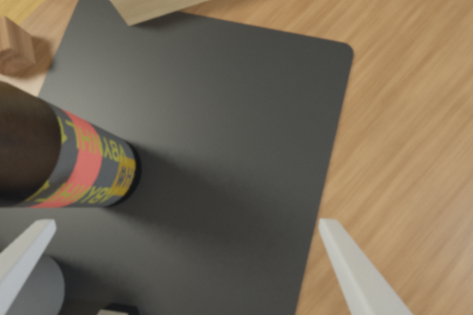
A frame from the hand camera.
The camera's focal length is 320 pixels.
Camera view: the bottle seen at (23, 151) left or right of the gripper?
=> Left!
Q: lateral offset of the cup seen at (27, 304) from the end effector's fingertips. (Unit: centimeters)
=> 10.0 centimeters to the left.
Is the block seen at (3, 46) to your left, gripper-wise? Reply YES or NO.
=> YES.
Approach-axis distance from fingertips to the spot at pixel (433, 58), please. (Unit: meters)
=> Approx. 0.161 meters.
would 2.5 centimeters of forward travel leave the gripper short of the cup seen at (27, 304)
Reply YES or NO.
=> YES.
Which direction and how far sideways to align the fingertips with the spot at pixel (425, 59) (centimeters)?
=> Estimate: 16.3 centimeters to the right.
